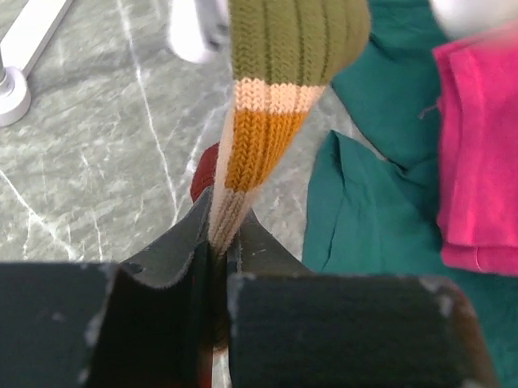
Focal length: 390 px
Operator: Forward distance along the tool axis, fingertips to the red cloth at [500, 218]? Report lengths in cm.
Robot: 8.9
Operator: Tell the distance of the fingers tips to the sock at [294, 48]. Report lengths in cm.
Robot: 8.7
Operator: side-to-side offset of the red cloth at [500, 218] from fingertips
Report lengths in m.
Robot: right: 0.227
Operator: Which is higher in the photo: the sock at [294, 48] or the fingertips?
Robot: the sock at [294, 48]
